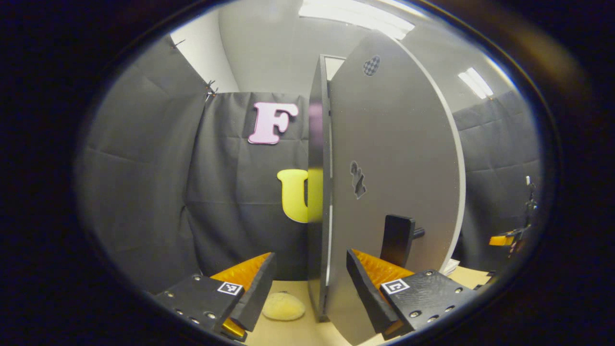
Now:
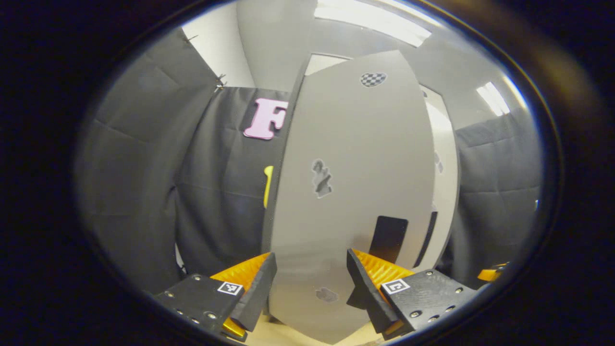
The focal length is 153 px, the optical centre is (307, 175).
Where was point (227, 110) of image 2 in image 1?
[225, 118]
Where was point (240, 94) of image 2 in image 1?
[236, 100]
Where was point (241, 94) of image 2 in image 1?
[237, 100]
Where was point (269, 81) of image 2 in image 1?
[255, 85]
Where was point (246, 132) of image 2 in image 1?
[250, 139]
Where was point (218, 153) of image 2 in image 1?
[225, 164]
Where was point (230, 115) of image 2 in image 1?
[229, 122]
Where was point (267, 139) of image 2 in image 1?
[273, 143]
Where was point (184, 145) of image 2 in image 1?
[186, 160]
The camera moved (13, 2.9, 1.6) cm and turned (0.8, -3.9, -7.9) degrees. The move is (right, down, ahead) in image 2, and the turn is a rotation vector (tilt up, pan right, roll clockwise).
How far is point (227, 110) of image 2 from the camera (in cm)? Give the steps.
Same point in image 1: (225, 118)
Lens distortion: too large to triangulate
Depth by eye ≈ 87.1 cm
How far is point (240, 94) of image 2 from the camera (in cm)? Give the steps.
Same point in image 1: (236, 100)
Lens distortion: too large to triangulate
Depth by eye ≈ 92.2 cm
